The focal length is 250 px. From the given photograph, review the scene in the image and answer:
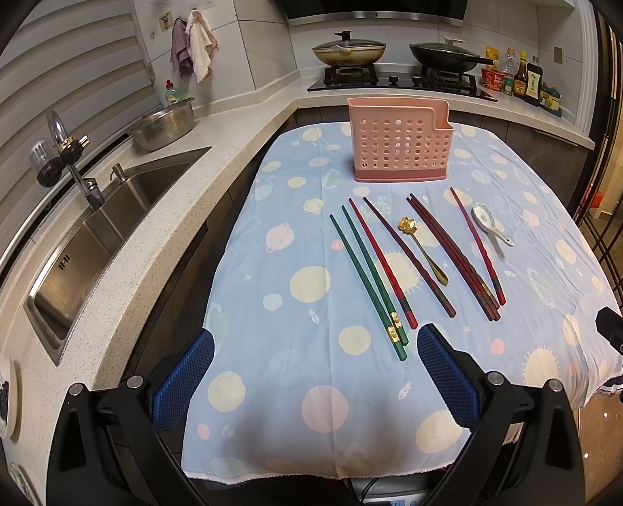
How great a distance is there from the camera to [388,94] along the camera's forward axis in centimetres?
68.0

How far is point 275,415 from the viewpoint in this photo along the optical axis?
20.6cm

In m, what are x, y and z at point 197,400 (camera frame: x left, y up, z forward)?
(0.127, -0.164, 0.221)

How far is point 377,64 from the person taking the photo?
100.4 cm

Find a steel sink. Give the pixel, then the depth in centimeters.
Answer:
[107, 231], 56.2 centimeters

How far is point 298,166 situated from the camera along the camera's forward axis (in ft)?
1.651

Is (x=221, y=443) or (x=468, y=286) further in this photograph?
(x=468, y=286)

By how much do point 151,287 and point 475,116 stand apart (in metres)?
1.013

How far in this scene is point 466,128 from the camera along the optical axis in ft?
1.786

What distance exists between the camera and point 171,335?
0.318 metres

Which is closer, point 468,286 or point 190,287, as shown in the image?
point 468,286

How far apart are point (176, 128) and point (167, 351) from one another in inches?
28.20

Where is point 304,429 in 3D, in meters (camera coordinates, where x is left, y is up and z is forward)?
(0.007, -0.168, 0.193)

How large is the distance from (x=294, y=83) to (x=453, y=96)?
74.9 centimetres

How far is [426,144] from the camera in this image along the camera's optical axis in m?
0.369

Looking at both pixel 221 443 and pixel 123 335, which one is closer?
pixel 221 443

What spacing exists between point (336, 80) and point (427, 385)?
1071 mm

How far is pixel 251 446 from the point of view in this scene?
7.27 inches
